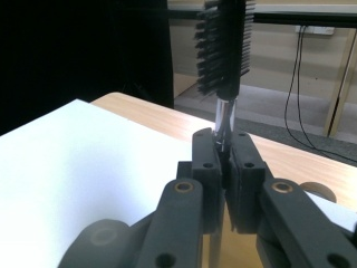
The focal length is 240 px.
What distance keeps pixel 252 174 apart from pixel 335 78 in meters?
1.379

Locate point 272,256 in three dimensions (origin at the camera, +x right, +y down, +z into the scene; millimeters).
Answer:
(27, 35, 67)

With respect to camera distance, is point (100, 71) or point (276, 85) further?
point (276, 85)

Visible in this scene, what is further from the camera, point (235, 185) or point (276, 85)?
point (276, 85)

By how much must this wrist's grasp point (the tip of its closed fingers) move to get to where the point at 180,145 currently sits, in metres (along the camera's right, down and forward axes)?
(-0.014, 0.013, 0.293)

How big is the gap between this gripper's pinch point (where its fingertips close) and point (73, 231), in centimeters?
25.8

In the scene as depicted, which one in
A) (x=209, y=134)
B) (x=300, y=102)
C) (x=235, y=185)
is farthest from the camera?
(x=300, y=102)

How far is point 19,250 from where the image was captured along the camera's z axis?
28.7cm

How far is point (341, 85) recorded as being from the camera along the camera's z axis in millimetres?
1169

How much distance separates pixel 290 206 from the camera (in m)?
0.060

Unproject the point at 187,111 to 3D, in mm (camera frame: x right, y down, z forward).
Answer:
(77, -176, 1867)

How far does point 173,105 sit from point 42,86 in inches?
28.40

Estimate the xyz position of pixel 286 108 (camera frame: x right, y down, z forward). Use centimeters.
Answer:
(65.5, -15.3, 142.4)

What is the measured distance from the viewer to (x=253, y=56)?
53.98 inches

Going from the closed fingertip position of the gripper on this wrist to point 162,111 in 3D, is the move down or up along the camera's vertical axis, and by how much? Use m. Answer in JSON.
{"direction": "up", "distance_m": 0.058}

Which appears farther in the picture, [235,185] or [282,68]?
[282,68]

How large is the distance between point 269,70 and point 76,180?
126.8 centimetres

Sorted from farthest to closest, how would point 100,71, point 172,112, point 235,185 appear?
point 100,71 → point 172,112 → point 235,185

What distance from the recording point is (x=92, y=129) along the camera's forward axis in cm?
48.5

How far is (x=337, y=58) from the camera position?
1118mm

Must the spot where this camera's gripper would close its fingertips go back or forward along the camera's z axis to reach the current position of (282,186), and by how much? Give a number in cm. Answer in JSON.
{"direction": "back", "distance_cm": 4.1}

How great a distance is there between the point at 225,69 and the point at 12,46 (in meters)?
1.084

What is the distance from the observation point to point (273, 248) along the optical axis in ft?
0.223

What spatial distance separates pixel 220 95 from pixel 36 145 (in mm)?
468

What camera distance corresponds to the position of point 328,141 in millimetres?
1382

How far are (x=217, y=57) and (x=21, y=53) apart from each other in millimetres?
1096

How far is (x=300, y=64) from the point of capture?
122.9cm
